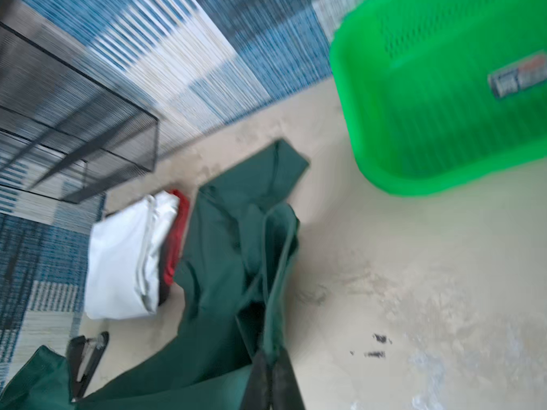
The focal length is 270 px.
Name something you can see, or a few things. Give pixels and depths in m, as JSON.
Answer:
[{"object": "red t-shirt", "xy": [178, 232], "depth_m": 0.556}]

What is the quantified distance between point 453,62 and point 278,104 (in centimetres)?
28.2

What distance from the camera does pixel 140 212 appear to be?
552 mm

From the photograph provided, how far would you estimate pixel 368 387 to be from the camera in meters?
0.308

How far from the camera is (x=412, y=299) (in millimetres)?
313

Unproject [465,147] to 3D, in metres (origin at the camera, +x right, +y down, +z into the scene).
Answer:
(0.227, -0.063, 0.329)

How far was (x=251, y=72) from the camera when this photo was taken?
0.513 meters

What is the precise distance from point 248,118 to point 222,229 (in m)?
0.228

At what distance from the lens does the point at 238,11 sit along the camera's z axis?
41.9 cm

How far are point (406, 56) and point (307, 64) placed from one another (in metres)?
0.164

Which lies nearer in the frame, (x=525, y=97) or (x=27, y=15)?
(x=525, y=97)

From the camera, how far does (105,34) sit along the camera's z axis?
1.484 ft

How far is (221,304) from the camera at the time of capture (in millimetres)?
430

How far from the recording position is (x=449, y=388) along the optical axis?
27.1 cm

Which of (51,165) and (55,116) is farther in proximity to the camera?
(51,165)

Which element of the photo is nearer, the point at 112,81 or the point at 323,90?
the point at 323,90

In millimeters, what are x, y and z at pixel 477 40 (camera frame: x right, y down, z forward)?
(260, -195, 359)

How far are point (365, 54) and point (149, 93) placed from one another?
420mm
